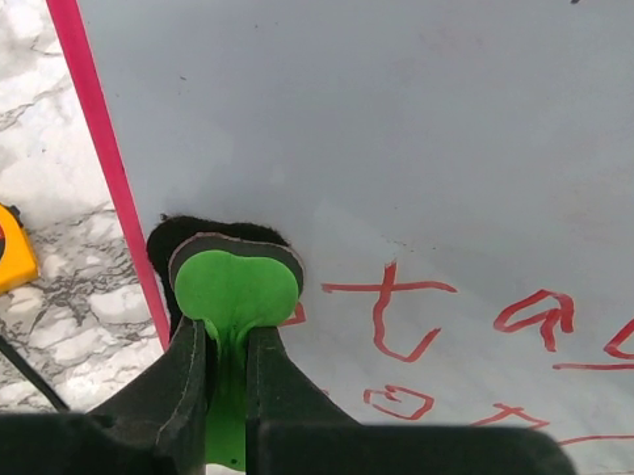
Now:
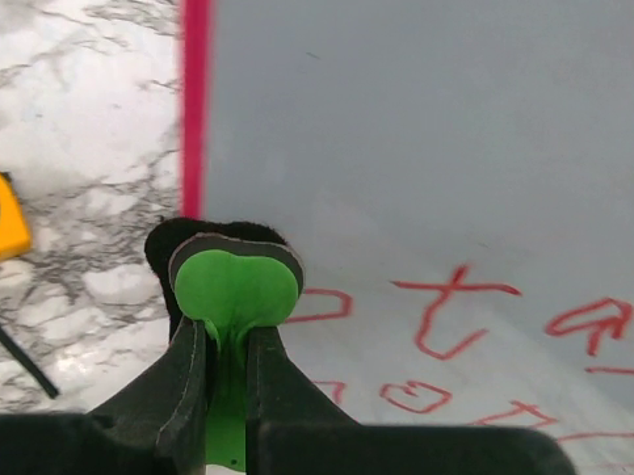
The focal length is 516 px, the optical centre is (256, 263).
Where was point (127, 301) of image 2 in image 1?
[131, 320]
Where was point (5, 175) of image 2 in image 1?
[12, 208]
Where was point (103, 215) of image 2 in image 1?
[105, 240]
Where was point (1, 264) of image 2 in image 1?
[14, 291]
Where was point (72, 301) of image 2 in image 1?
[80, 322]
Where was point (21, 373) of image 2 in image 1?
[35, 392]
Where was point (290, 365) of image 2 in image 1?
on the gripper
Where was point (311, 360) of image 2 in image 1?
hidden
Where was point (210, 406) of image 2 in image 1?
on the gripper
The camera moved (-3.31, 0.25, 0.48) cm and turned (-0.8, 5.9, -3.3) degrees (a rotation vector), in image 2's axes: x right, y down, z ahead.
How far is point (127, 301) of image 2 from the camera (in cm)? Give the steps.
Match in image 1: (131, 320)
Lens distortion: small
Corrected for the turn = (131, 320) rotated by (0.8, -5.9, 3.3) degrees = (70, 305)
Disparity in x = 70 − 127 = -57 px
Pixels from centre = 70 − 256 = -186 px
Depth = (focal length × move right − pixels from centre × move ahead) ÷ disparity = (516 × (-3.31) − (-186) × 0.48) ÷ (-57) = (-1707.96 − (-89.28)) ÷ (-57) = -1618.68 ÷ (-57) = 28.4 cm
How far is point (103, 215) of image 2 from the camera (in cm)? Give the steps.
Match in image 1: (105, 240)
Lens distortion: small
Corrected for the turn = (105, 240) rotated by (0.8, -5.9, 3.3) degrees = (47, 221)
Disparity in x = 47 − 103 = -56 px
Pixels from centre = 47 − 256 = -209 px
Depth = (focal length × move right − pixels from centre × move ahead) ÷ disparity = (516 × (-3.31) − (-209) × 0.48) ÷ (-56) = (-1707.96 − (-100.32)) ÷ (-56) = -1607.64 ÷ (-56) = 28.7 cm
